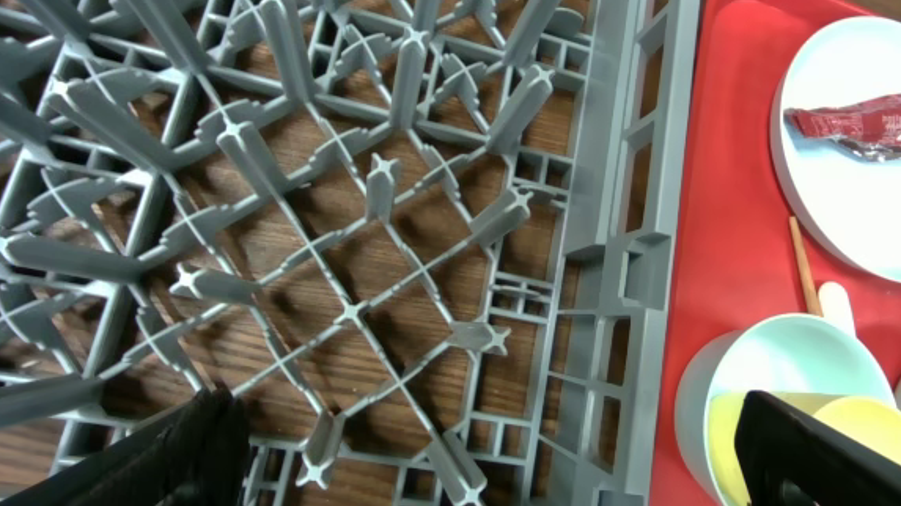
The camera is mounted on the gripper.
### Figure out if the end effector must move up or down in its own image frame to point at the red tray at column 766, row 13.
up

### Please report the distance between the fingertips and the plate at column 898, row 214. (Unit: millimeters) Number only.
380

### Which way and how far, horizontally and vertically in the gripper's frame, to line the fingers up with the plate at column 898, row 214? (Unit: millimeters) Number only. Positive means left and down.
-279, 67

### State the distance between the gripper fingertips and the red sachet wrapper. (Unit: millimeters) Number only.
372

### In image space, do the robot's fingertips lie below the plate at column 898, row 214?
yes

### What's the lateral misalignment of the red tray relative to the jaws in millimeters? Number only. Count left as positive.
-190

